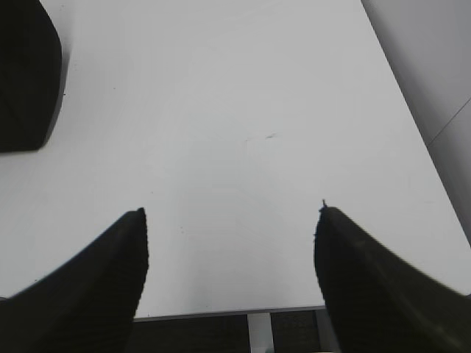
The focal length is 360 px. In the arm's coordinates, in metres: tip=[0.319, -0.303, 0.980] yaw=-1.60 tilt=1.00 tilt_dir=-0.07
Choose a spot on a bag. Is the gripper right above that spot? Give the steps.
Bag: pixel (26, 73)
Spot straight below the gripper: (214, 331)
Offset right in the image ~ -0.179 m
Offset up in the image ~ 0.214 m
Image right, in the arm's axes = (cos(yaw), sin(yaw)) = (cos(-1.60), sin(-1.60)) = (-0.029, -1.000)
Image up, in the arm's axes = (-sin(yaw), cos(yaw)) = (1.000, -0.029)
Move = offset right * image right + offset up * image up = -0.179 * (-0.029, -1.000) + 0.214 * (1.000, -0.029) = (0.219, 0.173) m
Target = tip + move = (0.319, -0.303) + (0.219, 0.173) = (0.538, -0.130) m
Length of the move = sqrt(0.219**2 + 0.173**2) = 0.279 m
Lined up (within 0.02 m)? 0.279 >= 0.02, so no
